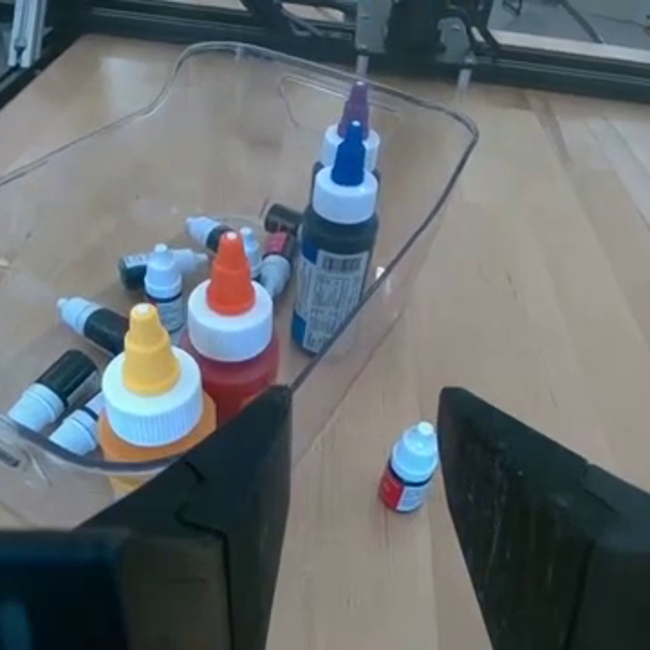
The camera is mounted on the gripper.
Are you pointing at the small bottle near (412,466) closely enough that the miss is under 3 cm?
No
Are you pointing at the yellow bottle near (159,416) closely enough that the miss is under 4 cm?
No
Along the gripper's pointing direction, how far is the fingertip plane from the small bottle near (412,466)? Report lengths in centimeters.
Around 9.8 cm
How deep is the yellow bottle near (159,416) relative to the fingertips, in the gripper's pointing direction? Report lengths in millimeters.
Around 38 mm
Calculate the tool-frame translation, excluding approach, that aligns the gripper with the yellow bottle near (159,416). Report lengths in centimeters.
Left: 5.1 cm; down: 2.0 cm
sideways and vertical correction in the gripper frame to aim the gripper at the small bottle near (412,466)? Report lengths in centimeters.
Right: 2.7 cm; down: 7.6 cm
